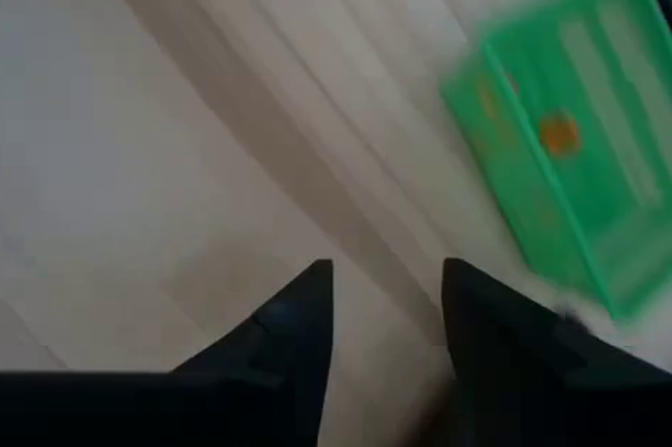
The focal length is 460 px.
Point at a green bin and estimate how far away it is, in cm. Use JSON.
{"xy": [593, 165], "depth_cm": 27.4}
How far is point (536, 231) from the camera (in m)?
0.232
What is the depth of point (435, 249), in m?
0.238
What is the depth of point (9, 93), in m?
0.179
